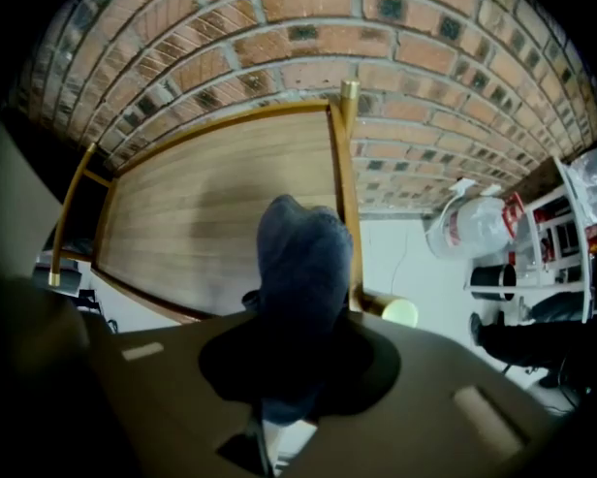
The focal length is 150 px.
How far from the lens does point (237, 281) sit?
0.439 feet

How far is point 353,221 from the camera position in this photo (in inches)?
4.51

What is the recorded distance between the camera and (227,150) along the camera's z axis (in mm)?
179

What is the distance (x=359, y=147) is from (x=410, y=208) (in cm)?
51.8

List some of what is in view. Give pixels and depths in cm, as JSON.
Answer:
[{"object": "wooden shelf", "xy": [203, 217], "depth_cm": 15.9}]

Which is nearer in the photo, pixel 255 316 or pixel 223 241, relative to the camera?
pixel 255 316

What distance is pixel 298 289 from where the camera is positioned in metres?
0.07

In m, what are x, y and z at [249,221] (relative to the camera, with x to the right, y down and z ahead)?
(-0.051, -0.018, 0.147)

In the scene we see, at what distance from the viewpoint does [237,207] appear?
15.3 cm

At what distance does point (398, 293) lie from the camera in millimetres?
678

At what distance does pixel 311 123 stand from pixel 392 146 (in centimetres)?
26.8

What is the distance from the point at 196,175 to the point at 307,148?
0.533ft

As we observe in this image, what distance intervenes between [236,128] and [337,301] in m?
0.27

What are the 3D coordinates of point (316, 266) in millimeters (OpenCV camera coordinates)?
(9, 14, 75)

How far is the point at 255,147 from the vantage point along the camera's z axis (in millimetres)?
171

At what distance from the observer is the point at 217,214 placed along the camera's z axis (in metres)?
0.16

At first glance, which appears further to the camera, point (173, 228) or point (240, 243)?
point (173, 228)

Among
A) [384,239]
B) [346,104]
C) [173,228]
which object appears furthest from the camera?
[384,239]
